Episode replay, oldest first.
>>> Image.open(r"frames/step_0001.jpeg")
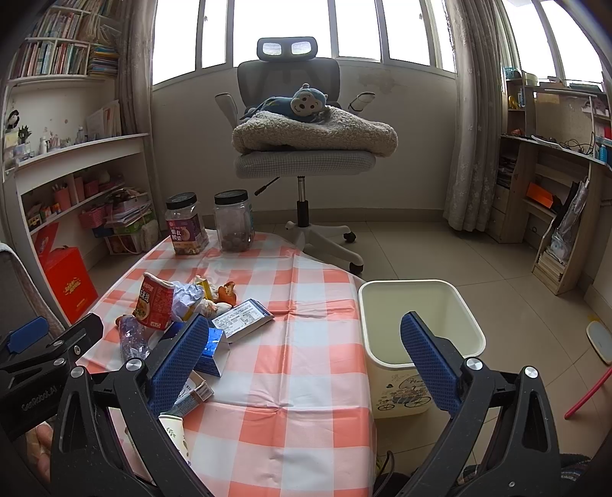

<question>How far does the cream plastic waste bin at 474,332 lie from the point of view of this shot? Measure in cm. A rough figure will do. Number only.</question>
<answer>33</answer>
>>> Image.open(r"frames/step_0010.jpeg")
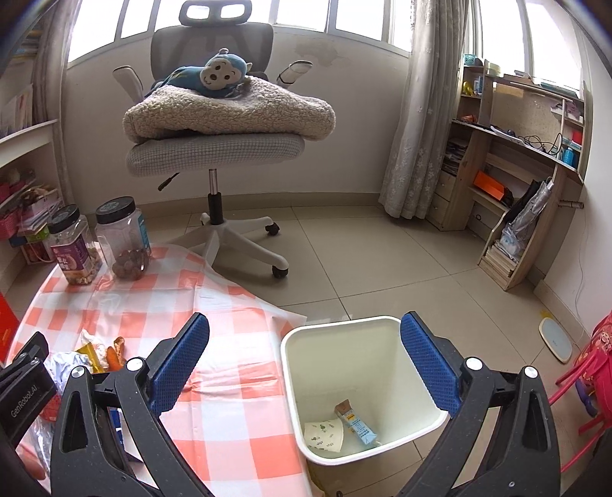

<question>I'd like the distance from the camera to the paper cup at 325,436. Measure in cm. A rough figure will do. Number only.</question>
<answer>35</answer>
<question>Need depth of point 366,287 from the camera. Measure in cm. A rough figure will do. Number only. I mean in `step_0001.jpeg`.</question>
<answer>48</answer>
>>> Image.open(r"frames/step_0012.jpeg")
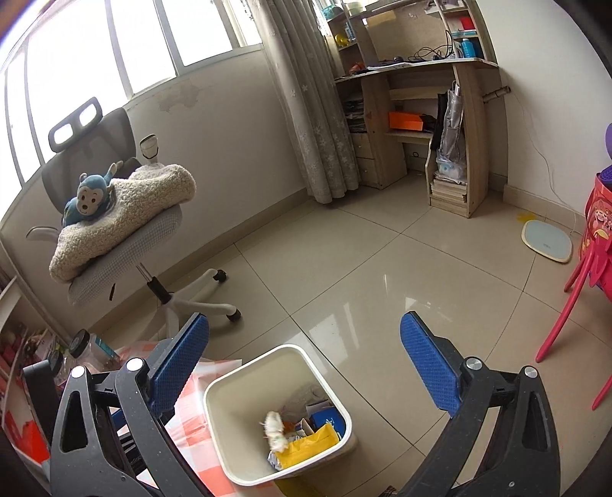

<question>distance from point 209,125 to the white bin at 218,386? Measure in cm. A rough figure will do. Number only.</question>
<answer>126</answer>
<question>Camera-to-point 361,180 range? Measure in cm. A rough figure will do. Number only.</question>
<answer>146</answer>
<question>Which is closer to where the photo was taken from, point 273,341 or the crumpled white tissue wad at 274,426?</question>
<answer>crumpled white tissue wad at 274,426</answer>
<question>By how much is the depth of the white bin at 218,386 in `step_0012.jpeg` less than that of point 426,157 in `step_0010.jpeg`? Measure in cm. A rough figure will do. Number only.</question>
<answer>74</answer>
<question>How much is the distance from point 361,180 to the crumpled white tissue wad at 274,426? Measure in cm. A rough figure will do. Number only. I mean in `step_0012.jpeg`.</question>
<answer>142</answer>
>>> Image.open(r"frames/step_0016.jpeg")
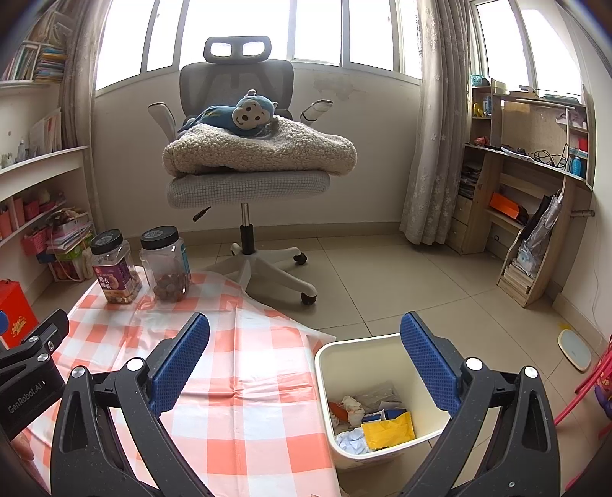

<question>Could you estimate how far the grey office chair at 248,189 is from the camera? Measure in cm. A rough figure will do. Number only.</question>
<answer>56</answer>
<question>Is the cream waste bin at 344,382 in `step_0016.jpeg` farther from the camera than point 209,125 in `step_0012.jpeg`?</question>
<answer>No.</answer>
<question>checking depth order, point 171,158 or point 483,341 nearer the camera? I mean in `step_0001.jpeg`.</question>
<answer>point 483,341</answer>
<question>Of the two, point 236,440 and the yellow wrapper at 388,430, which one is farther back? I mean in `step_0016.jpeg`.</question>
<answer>yellow wrapper at 388,430</answer>
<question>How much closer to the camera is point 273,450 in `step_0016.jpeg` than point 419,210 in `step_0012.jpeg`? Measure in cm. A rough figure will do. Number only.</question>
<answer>87</answer>
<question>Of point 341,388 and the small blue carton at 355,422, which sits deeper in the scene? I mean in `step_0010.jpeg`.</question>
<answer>point 341,388</answer>
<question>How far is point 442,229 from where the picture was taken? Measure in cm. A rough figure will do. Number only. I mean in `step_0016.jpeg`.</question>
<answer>132</answer>
